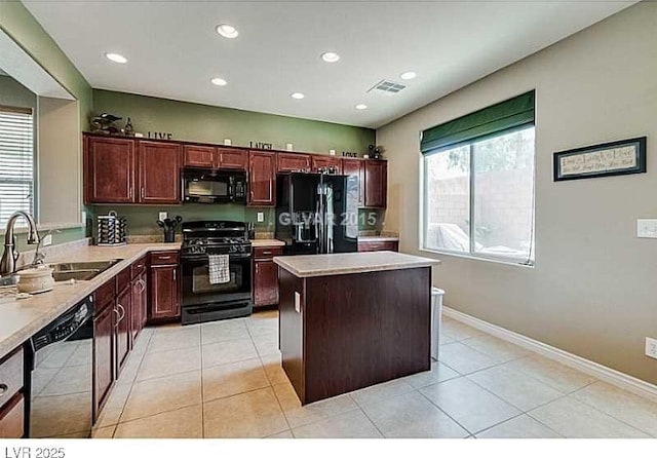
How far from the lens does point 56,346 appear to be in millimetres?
1374

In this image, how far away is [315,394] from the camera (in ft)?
7.02

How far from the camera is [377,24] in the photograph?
248 centimetres

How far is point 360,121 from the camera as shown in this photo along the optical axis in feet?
16.9

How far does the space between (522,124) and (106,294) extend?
3778mm

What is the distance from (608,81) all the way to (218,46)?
3.23 meters

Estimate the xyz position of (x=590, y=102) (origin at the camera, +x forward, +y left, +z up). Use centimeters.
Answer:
(253, -212, 102)

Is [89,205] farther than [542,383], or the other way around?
[89,205]

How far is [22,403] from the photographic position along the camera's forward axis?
3.70 ft

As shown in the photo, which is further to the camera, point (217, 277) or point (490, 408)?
point (217, 277)

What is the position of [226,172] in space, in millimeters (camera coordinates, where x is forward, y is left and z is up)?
(4168, 1359, 758)

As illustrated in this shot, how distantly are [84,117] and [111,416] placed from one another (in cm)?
319

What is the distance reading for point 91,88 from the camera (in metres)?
3.80

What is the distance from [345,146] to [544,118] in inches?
119

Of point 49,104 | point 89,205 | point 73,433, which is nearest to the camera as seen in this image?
point 73,433

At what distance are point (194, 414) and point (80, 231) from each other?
8.74ft

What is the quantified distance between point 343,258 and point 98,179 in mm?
3074

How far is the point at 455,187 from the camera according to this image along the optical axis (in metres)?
4.00

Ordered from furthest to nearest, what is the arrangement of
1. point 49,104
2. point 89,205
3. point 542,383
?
point 89,205 > point 49,104 > point 542,383

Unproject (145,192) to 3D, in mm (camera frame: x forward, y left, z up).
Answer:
(3834, 2242, 446)

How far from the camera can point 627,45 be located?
2309 millimetres

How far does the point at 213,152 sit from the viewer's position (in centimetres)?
412

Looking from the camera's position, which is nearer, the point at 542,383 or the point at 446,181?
the point at 542,383
